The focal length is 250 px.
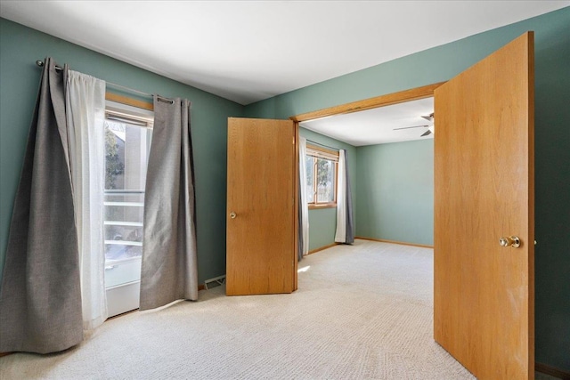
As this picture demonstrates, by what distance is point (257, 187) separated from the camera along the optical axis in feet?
9.26

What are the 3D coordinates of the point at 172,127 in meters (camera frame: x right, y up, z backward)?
(-1.15, 0.64, -2.58)

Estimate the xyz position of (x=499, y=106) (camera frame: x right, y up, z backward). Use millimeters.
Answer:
(1201, 469, -1414)

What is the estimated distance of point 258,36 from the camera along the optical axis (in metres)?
1.95

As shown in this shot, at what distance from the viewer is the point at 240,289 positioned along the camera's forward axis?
110 inches

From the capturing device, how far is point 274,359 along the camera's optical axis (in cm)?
170

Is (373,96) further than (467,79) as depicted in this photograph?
Yes

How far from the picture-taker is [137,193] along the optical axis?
2.52 metres

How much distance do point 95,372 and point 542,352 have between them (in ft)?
9.39

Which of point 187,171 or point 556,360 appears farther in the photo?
point 187,171

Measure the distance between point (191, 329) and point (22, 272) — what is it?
1242mm

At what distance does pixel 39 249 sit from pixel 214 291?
64.9 inches

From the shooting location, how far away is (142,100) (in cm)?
246

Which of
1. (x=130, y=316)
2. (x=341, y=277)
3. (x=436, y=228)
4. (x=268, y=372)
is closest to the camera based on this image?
(x=268, y=372)

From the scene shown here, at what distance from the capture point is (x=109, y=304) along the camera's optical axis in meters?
2.26

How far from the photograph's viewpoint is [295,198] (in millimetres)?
2934

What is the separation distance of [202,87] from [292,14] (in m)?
1.58

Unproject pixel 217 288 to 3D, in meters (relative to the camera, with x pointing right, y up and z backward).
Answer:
(-0.80, -1.18, -3.01)

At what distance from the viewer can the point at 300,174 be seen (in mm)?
4379

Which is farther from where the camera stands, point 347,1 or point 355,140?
point 355,140

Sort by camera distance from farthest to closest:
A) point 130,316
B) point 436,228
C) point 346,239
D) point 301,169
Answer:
point 346,239, point 301,169, point 130,316, point 436,228

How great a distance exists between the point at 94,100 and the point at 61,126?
0.36 m

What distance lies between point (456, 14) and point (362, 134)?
3.51 meters
